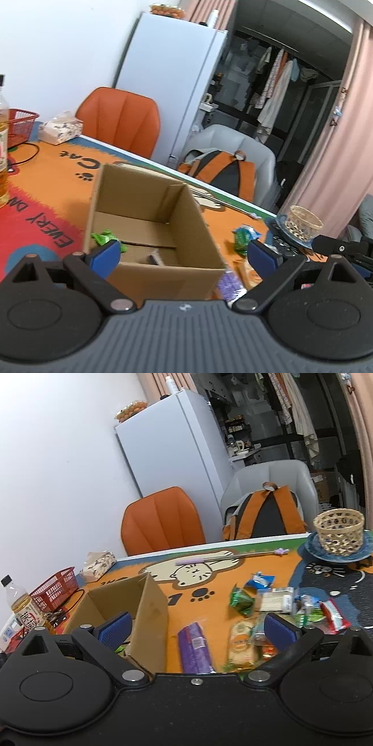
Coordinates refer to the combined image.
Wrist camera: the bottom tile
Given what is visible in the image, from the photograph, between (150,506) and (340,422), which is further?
(340,422)

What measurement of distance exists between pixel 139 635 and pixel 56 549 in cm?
84.3

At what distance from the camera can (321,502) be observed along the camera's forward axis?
2.372 m

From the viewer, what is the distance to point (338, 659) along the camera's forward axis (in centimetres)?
5.3

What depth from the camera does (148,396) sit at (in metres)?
1.458

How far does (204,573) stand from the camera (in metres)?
0.529

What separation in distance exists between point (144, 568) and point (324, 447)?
3132 mm

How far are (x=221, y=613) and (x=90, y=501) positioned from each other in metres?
0.996

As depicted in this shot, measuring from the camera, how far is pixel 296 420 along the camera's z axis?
1.807 metres

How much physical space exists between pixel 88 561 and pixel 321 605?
29.74 inches

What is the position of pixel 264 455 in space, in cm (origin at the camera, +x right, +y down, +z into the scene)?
(114.4, -156.5, 278.1)

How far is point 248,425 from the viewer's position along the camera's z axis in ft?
8.524

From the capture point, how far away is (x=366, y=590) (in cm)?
27.0

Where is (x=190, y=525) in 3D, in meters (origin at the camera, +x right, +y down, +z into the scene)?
(0.021, -0.187, 1.192)

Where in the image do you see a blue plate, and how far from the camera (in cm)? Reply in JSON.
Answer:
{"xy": [313, 549], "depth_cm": 38.7}

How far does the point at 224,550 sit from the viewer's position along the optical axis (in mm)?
599

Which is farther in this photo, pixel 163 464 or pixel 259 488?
pixel 163 464

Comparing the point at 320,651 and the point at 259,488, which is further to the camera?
the point at 259,488
